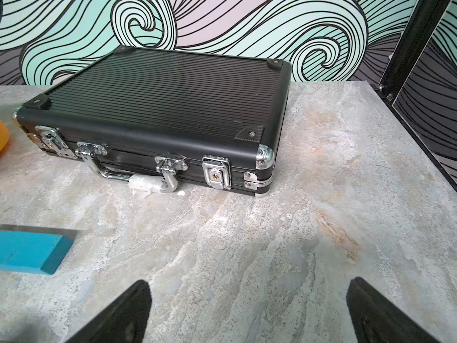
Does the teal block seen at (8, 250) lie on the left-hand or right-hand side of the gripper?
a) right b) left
b) left
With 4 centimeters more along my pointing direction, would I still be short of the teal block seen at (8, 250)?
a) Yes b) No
a) Yes
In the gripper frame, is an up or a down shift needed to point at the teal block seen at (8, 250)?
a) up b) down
b) down
